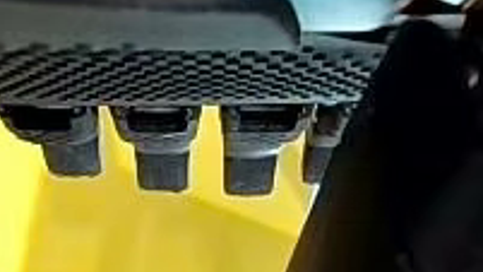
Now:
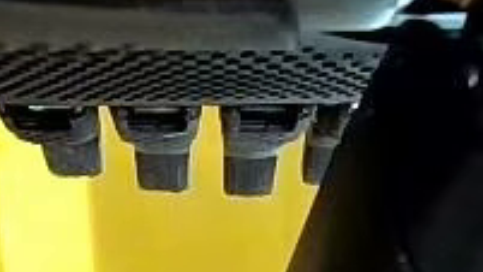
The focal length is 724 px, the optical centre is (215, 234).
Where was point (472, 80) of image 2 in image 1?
on the gripper
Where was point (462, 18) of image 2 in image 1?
on the gripper
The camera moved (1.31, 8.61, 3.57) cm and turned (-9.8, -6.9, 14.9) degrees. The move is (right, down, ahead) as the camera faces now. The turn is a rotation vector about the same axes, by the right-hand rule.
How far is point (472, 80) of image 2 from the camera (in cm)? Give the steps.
In image 1: it moves with the camera, so can't triangulate
Estimated depth ≈ 5.8 cm
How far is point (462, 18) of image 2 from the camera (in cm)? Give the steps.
In image 1: it moves with the camera, so can't triangulate
Estimated depth ≈ 6.2 cm
